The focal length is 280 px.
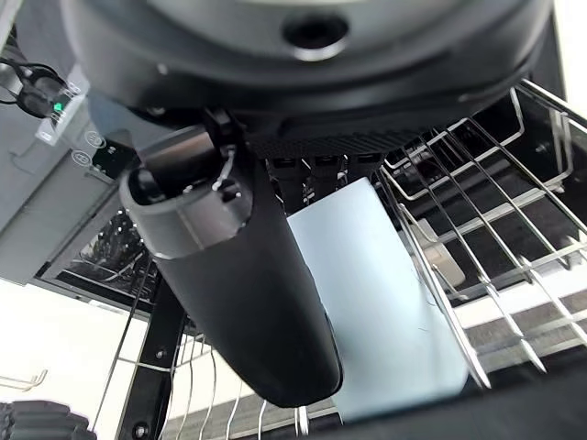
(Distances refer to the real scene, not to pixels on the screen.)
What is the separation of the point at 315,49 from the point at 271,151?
43 millimetres

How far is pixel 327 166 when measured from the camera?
0.121m

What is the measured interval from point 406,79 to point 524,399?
0.304ft

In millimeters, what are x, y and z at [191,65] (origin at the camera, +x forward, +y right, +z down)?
(45, -16, -27)

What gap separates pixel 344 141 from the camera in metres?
0.077

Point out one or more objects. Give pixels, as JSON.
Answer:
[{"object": "cup", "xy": [390, 321]}]

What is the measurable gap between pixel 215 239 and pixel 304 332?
4.3 cm

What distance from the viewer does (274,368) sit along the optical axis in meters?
0.085

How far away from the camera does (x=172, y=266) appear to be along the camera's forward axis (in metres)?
0.061

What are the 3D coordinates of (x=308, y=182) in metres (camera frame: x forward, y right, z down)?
(0.140, 0.009, -0.024)

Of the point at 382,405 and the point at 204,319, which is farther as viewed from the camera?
the point at 382,405

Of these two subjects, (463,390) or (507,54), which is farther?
(463,390)

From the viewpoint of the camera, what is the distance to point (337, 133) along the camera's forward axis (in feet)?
0.213

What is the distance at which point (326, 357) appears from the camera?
94 mm

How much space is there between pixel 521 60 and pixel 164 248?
0.250 ft

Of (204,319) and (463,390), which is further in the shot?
(463,390)

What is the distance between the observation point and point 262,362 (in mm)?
83

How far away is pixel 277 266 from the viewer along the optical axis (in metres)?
0.070
